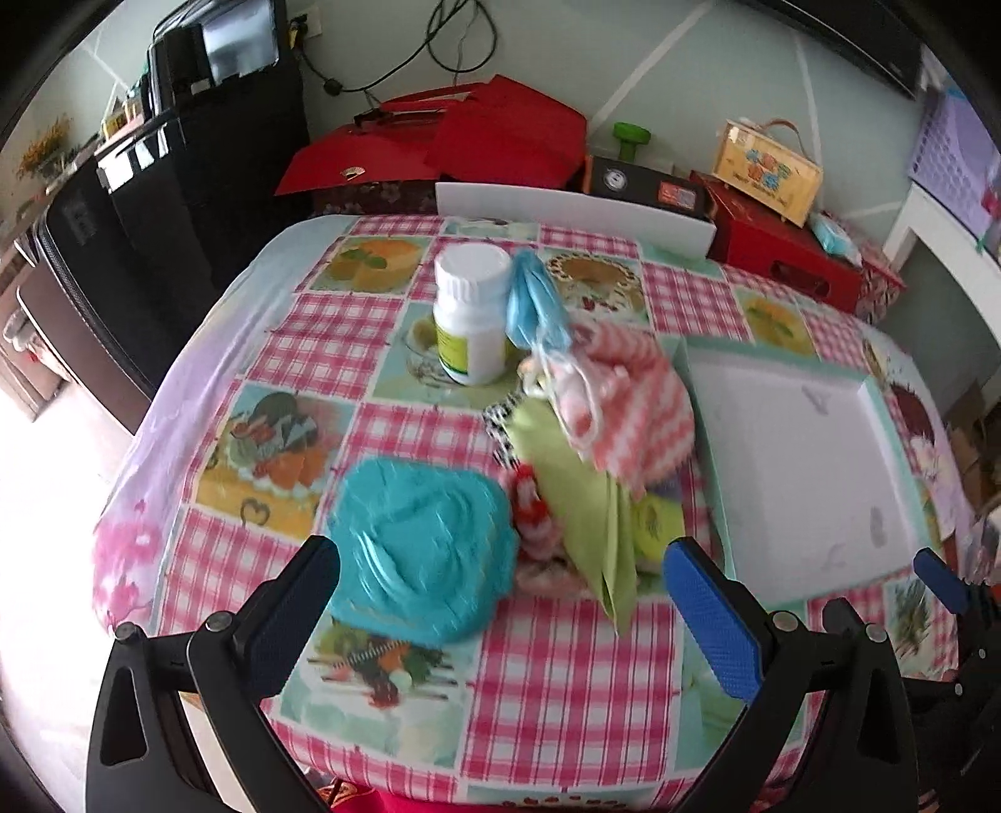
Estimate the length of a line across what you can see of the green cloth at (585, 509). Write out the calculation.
Physical span ≈ 3.9 cm
Endpoints: (560, 523), (625, 489)
Span in pixels = √((625 − 560)² + (523 − 489)²) = 73 px
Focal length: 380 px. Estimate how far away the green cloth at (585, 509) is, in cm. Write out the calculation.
Depth = focal length × physical span / span in pixels = 380 × 3.9 / 73 = 20.3 cm
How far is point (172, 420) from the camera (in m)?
0.267
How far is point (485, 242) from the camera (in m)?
0.408
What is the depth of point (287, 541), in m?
0.227
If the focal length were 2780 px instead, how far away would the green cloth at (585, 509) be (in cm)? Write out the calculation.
Depth = focal length × physical span / span in pixels = 2780 × 3.9 / 73 = 148.5 cm
